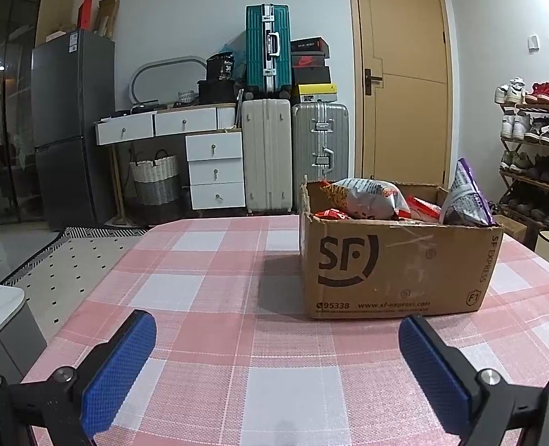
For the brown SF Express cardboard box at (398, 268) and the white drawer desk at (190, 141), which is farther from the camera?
The white drawer desk
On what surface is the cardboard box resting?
A table with a checked cloth
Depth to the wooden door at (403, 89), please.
Approximately 226cm
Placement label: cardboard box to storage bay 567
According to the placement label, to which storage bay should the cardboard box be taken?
The cardboard box should be taken to storage bay 567.
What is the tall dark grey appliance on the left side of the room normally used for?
It is normally used for keeping food and drinks cold.
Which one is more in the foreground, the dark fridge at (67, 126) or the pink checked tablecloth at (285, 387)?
The pink checked tablecloth
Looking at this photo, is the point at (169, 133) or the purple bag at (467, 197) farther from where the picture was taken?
The point at (169, 133)
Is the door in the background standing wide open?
No, it is closed.
